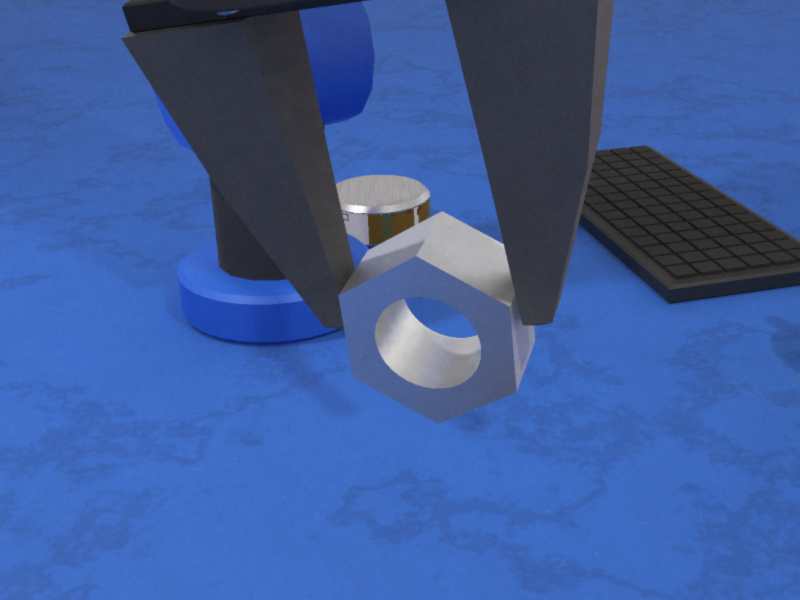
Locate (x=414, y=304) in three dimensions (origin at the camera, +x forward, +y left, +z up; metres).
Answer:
(0.760, -0.010, -0.003)

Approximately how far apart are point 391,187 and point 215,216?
0.650 feet

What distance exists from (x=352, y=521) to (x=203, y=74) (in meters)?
0.354

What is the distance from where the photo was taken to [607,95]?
1.254 meters

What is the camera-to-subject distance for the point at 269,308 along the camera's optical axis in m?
0.696

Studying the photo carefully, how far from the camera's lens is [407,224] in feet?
2.789

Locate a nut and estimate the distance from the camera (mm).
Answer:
(424, 354), 254 mm

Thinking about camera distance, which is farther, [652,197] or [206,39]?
[652,197]

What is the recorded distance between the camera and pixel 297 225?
9.29 inches

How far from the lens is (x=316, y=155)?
0.773 feet

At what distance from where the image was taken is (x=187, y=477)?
0.575 metres

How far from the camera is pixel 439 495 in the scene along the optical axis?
1.816 ft

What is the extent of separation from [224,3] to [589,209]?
28.14 inches

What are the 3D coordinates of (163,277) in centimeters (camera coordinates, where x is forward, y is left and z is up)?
(81.7, 17.7, 1.7)

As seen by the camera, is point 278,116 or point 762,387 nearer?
point 278,116

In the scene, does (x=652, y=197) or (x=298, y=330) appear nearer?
(x=298, y=330)

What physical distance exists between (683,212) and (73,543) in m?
0.539

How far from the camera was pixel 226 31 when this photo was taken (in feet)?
0.687
